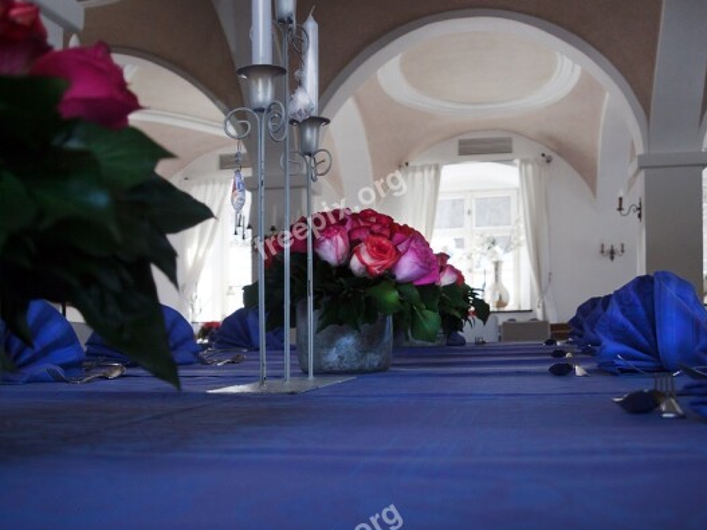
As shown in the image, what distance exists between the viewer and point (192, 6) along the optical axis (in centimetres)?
691

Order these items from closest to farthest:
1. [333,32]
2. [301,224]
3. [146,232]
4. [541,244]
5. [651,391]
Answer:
1. [146,232]
2. [651,391]
3. [301,224]
4. [333,32]
5. [541,244]

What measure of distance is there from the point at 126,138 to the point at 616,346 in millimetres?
1207

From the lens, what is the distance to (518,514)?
0.44 m

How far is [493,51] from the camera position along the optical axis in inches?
363

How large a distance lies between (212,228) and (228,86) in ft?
20.7

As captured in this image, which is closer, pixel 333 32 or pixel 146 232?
pixel 146 232

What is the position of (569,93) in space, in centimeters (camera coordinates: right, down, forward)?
(282, -224, 1056)

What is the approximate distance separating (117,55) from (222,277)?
21.2 ft

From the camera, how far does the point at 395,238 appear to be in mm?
1624

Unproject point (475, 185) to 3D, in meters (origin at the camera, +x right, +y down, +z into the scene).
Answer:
(1.95, -1.26, 12.94)

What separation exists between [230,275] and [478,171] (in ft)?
14.7

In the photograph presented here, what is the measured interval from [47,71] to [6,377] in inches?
44.6

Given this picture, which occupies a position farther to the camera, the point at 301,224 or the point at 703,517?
the point at 301,224

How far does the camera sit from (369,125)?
11270mm

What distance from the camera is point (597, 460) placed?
583 mm

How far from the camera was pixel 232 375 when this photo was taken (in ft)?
5.72

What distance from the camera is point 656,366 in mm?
1476

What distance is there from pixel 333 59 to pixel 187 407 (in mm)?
6323

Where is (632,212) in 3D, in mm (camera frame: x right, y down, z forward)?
(3931, -737, 11395)

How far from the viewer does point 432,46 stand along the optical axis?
9015mm

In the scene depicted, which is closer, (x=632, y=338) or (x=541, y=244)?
(x=632, y=338)

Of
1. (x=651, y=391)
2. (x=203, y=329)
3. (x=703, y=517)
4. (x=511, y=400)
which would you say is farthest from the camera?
(x=203, y=329)
